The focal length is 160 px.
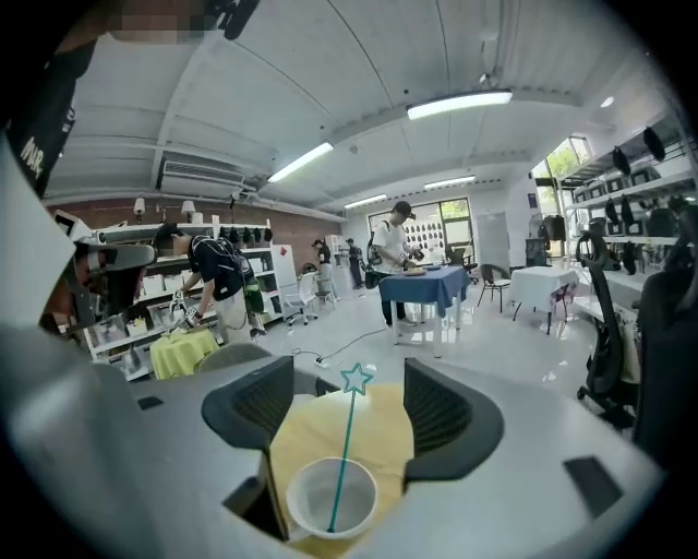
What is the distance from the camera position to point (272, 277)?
305.4 cm

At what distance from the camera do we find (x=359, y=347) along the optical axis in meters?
1.924

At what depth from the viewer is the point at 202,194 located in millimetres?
2293

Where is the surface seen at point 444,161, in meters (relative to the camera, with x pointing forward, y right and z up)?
(2.836, 2.122, 2.502)

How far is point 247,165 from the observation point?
2.143 meters

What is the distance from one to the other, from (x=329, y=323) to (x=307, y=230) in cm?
317.8

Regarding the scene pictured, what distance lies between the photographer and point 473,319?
202.4 cm

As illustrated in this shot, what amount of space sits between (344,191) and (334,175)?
856 mm

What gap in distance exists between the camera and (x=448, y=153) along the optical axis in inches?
99.76

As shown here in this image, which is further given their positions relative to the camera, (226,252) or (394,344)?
(394,344)

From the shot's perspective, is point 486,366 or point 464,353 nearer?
point 486,366

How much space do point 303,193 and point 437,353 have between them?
4468 millimetres

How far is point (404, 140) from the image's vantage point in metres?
2.237

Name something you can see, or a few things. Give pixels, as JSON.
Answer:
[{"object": "star stick", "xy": [344, 448]}, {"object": "black sleeve", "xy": [31, 153]}]

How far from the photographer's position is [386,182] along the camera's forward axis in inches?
142.22

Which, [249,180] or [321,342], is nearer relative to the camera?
[321,342]

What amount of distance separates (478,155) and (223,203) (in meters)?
5.448

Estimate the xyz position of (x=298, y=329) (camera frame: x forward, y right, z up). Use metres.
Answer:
(2.717, -0.841, -0.920)
